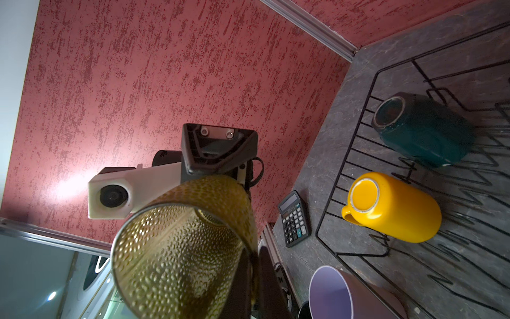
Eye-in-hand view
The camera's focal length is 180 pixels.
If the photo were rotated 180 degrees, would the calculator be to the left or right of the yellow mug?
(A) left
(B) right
B
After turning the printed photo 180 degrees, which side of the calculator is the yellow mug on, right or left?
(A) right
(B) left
B
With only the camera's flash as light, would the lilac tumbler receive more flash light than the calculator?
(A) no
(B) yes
B
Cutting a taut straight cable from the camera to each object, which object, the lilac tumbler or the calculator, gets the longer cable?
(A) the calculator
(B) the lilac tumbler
A
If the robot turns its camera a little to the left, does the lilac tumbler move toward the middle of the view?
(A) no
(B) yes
A
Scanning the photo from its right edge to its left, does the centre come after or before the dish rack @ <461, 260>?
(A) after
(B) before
A
